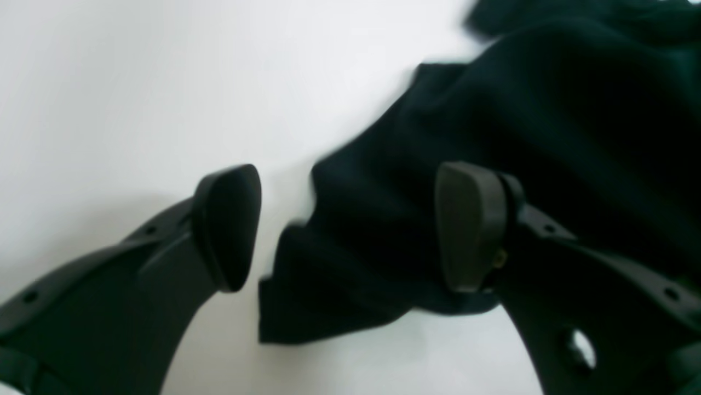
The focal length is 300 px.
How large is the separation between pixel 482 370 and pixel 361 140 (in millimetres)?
110

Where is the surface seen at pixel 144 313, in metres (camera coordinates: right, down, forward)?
(-0.046, 0.024, 0.063)

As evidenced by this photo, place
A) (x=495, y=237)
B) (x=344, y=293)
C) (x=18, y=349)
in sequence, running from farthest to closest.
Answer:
(x=344, y=293) > (x=495, y=237) > (x=18, y=349)

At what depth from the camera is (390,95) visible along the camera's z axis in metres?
0.145

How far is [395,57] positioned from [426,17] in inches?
1.24

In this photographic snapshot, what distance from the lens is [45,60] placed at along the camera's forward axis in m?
0.143

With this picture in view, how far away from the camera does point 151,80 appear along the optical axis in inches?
5.60

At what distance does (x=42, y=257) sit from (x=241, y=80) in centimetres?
11.4

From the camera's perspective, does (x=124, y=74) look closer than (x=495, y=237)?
No

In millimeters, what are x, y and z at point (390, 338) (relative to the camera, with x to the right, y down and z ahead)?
(14, 57, 123)

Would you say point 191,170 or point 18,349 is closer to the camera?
point 18,349

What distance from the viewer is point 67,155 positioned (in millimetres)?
133

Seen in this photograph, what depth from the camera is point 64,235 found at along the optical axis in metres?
0.125

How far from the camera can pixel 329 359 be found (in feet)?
0.395

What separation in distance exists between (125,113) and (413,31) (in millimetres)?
147

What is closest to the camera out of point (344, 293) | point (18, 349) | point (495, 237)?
point (18, 349)

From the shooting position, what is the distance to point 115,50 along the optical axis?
0.478 ft

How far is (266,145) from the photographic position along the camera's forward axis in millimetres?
137

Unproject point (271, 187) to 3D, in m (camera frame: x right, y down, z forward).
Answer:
(-0.038, -0.006, 0.133)

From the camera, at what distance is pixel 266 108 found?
141mm

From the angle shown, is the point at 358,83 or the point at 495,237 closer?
the point at 495,237

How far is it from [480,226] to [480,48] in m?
0.122
